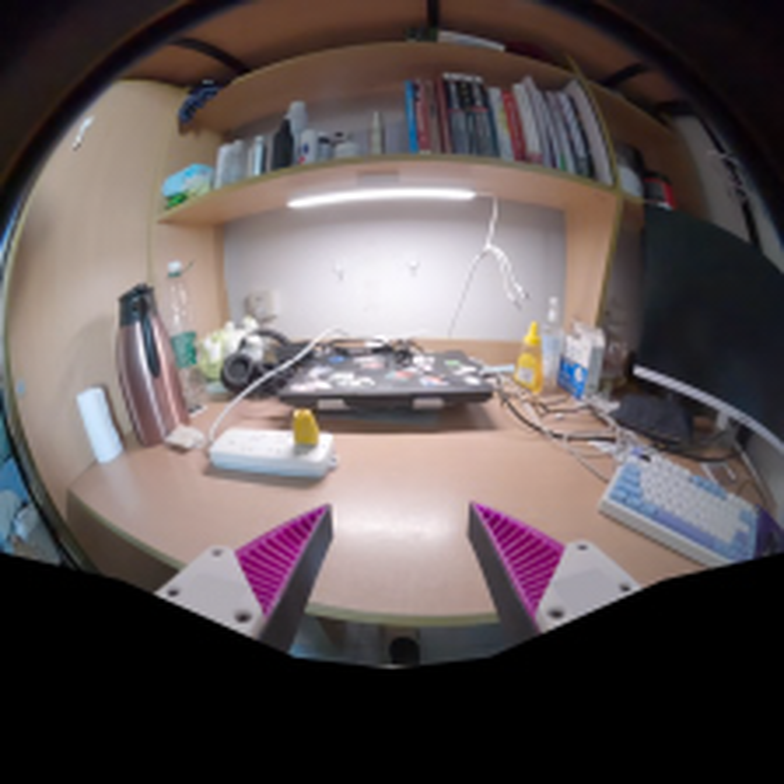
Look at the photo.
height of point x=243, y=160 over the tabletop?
51.6 cm
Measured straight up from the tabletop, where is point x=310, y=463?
2.5 cm
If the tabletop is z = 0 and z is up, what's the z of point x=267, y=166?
48.2 cm
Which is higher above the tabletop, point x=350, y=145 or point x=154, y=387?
point x=350, y=145
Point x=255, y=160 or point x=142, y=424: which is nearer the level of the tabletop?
point x=142, y=424
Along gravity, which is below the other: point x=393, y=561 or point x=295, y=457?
point x=393, y=561
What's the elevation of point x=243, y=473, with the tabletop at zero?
0.0 cm
